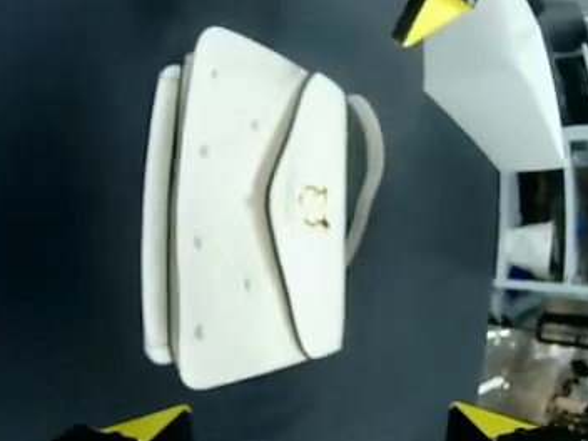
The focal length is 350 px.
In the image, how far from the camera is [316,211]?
22.1cm

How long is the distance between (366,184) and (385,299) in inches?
4.82

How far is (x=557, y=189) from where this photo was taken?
2.271 meters

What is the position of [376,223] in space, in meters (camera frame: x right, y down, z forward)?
(0.084, 0.002, 0.356)

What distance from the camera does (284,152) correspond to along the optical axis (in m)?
0.202

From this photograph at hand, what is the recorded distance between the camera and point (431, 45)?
0.442 meters

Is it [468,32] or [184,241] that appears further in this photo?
[468,32]

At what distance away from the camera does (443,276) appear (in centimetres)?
44.6

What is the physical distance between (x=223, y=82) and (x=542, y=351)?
4109 mm

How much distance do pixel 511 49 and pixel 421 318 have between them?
363 millimetres

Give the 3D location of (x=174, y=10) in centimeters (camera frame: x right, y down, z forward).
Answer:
(-9.1, -16.2, 22.4)

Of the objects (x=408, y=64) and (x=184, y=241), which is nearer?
(x=184, y=241)

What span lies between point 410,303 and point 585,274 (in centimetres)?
243.1

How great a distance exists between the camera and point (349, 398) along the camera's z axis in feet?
1.041

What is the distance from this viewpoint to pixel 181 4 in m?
0.227

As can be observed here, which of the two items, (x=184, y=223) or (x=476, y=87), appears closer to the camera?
(x=184, y=223)

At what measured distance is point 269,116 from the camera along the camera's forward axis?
0.202 metres
